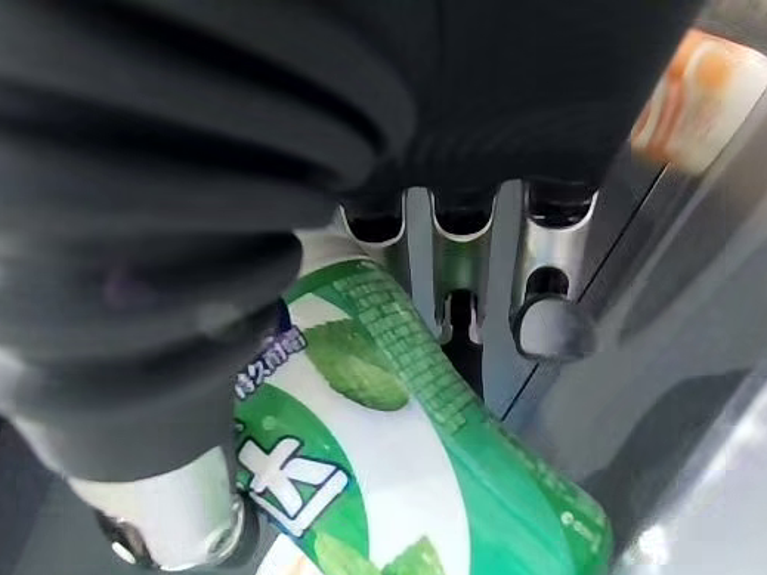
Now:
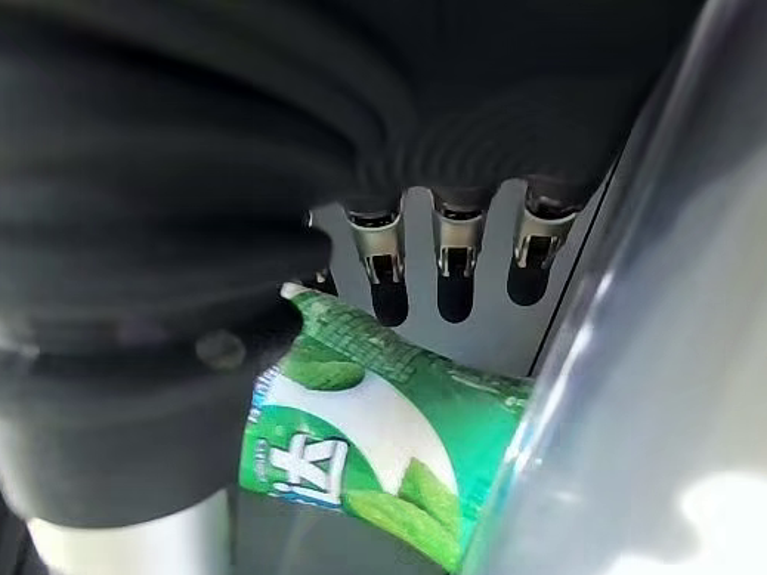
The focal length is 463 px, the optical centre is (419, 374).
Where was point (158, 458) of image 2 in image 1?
on the gripper
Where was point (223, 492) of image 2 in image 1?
on the gripper
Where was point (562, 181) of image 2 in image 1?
on the gripper
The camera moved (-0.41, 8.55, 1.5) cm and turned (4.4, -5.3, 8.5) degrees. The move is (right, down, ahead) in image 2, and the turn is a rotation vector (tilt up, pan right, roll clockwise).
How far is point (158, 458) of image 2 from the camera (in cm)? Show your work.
In image 1: it moves with the camera, so can't triangulate
Depth: about 6.3 cm
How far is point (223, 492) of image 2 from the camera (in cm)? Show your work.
In image 1: it moves with the camera, so can't triangulate
Depth: about 7.6 cm
